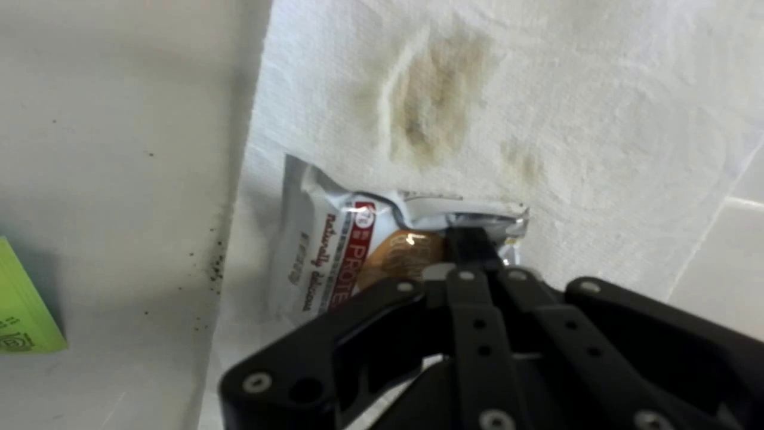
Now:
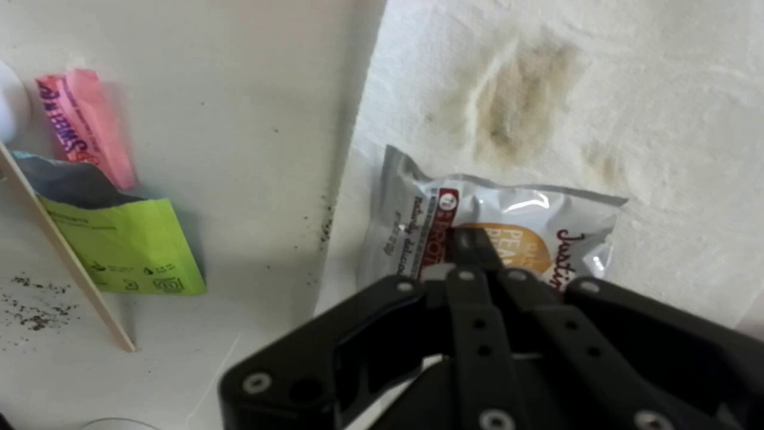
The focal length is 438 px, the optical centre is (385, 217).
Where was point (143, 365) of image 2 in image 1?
out of view
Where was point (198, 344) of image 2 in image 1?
[58, 411]
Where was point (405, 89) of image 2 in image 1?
[307, 82]
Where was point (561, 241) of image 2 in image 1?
hidden
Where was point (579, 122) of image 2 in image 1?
[497, 119]
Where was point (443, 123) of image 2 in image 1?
[353, 122]
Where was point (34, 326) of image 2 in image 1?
out of view
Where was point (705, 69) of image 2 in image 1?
[614, 63]
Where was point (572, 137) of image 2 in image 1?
[491, 134]
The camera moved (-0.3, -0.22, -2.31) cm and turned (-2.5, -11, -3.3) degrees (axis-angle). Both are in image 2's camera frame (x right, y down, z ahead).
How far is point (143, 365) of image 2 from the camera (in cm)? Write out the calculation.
Same point in image 1: out of view, so can't triangulate
Estimated depth ≈ 22.6 cm
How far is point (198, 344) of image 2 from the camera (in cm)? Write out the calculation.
Same point in image 1: (58, 411)
Lens distortion: small
Without the rotation = (58, 411) rotated by (2.5, 11, 3.3) degrees = (169, 354)
Parallax in x = 169 - 198 = -29 px
Pixels from centre = 169 - 385 = -216 px
Depth = (focal length · move right - pixels from centre · move ahead) / parallax = (438 · (-0.3) - (-216) · (-2.31)) / (-29) = (-131.4 - 498.96) / (-29) = -630.36 / (-29) = 21.7 cm
